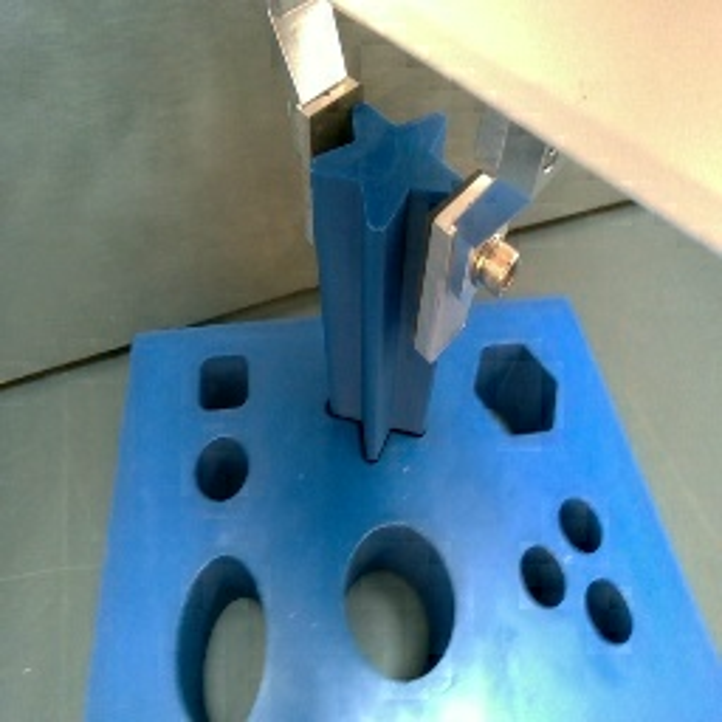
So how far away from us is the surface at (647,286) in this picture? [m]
About 0.325 metres.
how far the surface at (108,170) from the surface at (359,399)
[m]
About 0.179 metres.
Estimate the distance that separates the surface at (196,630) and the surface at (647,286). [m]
About 0.342 metres.
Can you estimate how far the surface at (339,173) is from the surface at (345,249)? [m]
About 0.017 metres.
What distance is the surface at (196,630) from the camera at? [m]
About 0.179 metres.
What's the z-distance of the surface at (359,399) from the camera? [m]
About 0.177 metres.
